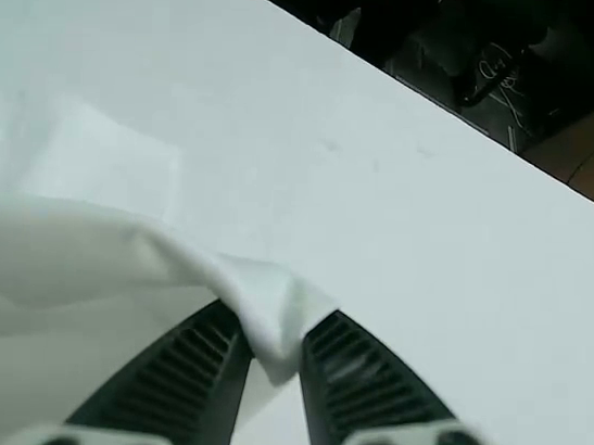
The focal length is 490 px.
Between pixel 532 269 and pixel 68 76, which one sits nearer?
pixel 68 76

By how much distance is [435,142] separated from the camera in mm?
447

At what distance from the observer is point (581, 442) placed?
37.2 cm

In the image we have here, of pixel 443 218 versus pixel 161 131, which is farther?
pixel 443 218

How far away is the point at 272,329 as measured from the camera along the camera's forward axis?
0.12 metres

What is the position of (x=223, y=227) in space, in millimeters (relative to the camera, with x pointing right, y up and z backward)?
(-46, -3, -306)

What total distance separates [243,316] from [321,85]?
0.32 m

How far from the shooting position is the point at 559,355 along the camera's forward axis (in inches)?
15.85

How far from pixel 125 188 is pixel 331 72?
217 millimetres

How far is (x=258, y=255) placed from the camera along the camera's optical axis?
1.014 feet

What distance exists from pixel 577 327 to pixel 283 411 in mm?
298

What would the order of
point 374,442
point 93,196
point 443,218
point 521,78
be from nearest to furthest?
point 374,442 < point 93,196 < point 443,218 < point 521,78

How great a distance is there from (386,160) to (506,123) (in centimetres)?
167.5

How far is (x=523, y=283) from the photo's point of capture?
1.379ft

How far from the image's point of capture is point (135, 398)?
0.299 ft

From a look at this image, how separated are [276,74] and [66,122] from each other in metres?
0.17

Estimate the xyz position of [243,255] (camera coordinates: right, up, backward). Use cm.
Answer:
(-3.3, -2.1, -30.4)

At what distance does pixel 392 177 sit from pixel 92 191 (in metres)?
0.23

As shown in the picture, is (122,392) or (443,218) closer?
(122,392)

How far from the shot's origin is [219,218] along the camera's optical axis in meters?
0.31

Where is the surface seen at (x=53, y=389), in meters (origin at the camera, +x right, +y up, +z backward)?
(-0.100, -0.069, -0.203)

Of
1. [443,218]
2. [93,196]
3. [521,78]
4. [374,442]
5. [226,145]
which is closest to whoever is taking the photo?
[374,442]

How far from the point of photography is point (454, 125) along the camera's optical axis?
47.1 cm
